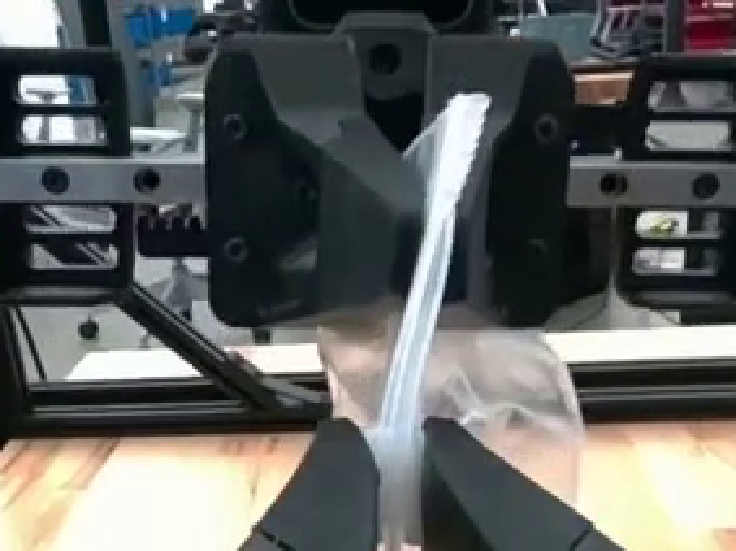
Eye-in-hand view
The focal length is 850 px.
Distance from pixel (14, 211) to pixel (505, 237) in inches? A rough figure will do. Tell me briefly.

Pixel (505, 237) and pixel (14, 211) are 4 inches apart.

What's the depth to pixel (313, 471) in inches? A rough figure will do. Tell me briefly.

Pixel (313, 471) sits 3 inches from the camera.

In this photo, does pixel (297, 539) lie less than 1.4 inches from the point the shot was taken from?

nope

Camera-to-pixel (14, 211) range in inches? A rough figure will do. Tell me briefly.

The distance from the camera to pixel (14, 211) is 8 inches.

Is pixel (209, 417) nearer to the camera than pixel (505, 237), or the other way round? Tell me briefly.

Depth-wise, of pixel (505, 237) and pixel (209, 417), the nearer is pixel (505, 237).

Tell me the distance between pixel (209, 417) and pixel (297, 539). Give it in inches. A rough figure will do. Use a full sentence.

Taking depth into account, pixel (209, 417) and pixel (297, 539) are 25 inches apart.

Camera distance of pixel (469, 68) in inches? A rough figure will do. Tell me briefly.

The camera depth at pixel (469, 68) is 7 inches.

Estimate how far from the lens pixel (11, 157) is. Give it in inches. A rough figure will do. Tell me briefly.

The depth of pixel (11, 157) is 7 inches.

